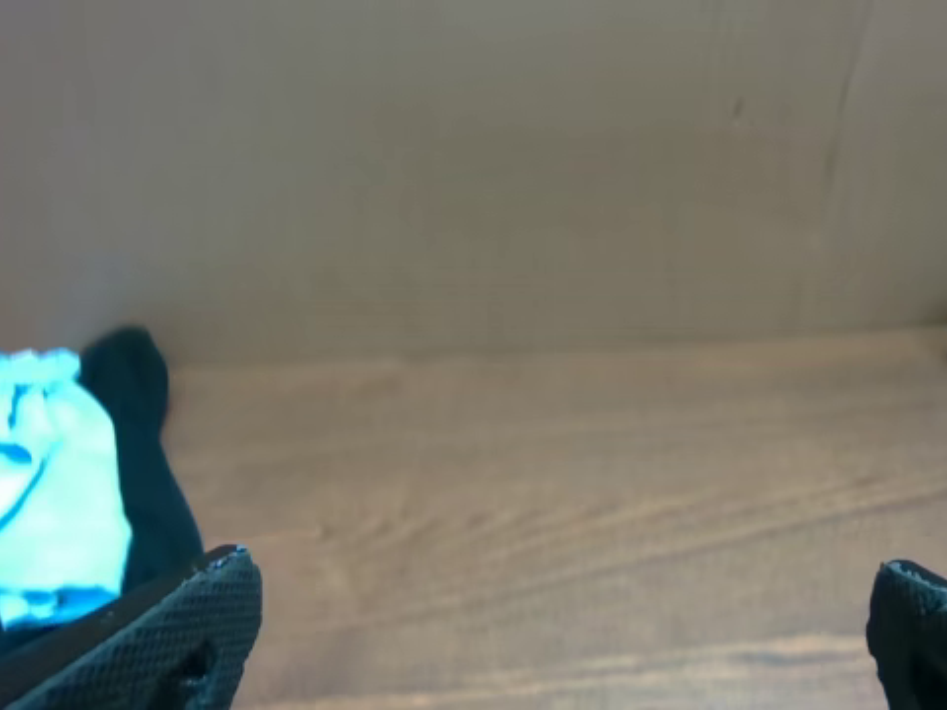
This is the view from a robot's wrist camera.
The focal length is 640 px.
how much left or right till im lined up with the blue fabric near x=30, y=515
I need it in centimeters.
29.3 cm to the left, roughly.
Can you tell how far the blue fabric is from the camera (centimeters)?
Looks like 34.4 cm.
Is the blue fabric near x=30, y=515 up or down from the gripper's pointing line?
You'd move down.
